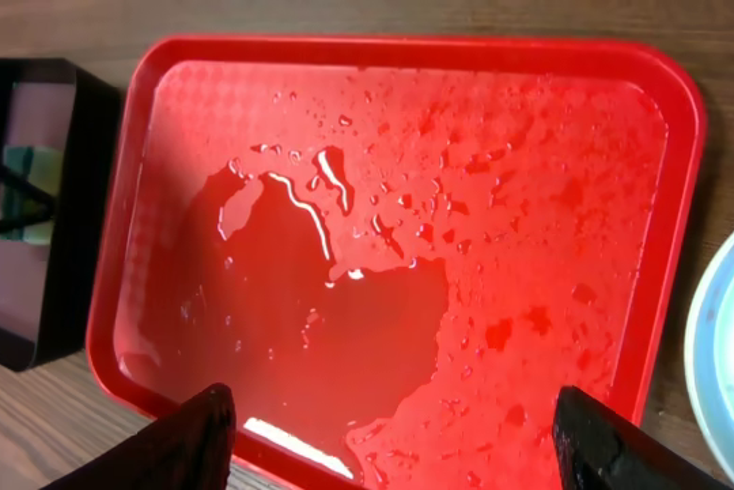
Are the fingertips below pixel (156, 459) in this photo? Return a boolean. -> False.
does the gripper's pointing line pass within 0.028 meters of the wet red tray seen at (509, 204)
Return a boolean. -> False
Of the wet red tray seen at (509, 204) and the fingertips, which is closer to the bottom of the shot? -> The fingertips.
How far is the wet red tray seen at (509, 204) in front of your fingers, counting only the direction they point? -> Roughly 17.1 centimeters.
